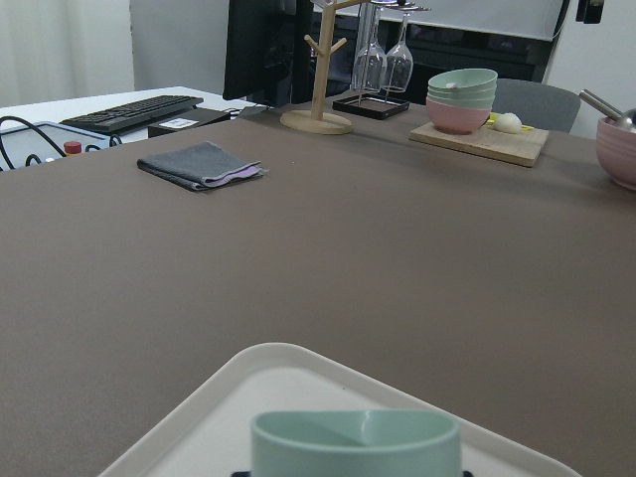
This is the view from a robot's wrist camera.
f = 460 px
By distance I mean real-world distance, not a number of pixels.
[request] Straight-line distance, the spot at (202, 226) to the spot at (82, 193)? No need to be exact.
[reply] About 15 cm apart.
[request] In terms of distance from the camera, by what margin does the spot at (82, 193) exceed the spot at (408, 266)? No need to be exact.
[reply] I'd say 7 cm.
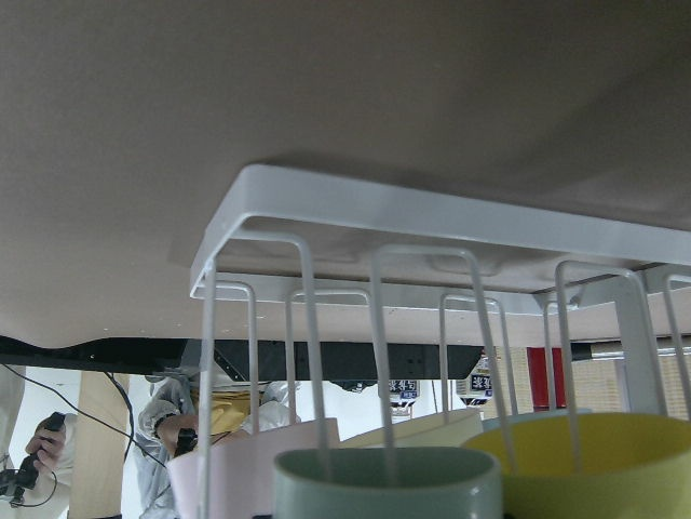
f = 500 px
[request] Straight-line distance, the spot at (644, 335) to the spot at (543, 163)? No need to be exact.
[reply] About 17 cm apart.
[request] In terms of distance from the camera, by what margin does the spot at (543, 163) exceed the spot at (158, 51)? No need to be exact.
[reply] I'd say 5 cm.
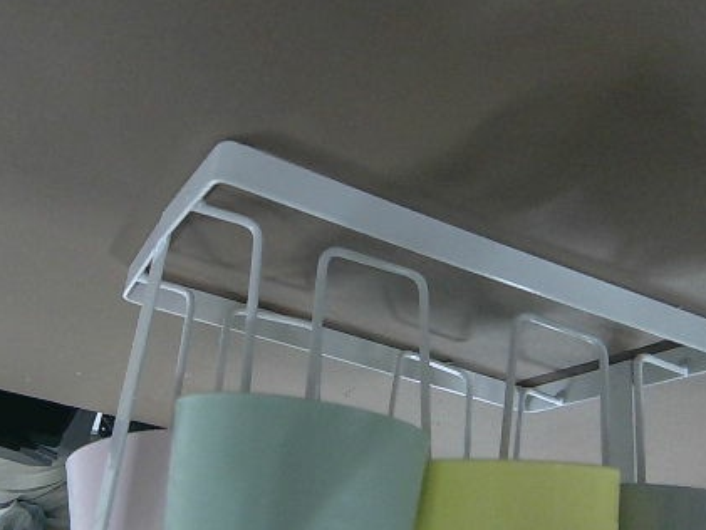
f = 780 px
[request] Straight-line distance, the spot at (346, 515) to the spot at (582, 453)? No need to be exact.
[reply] About 40 cm apart.
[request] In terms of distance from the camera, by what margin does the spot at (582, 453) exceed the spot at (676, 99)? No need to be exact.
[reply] I'd say 35 cm.
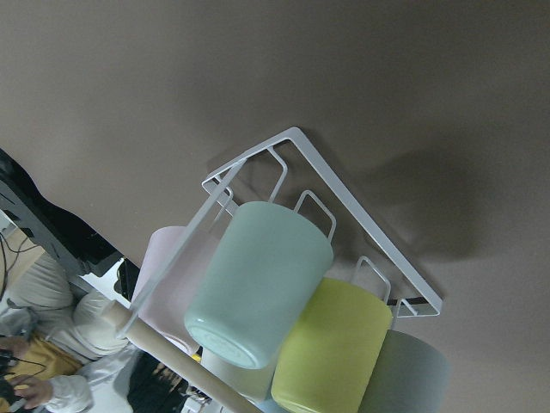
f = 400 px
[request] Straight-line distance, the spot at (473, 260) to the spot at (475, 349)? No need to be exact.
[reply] About 15 cm apart.
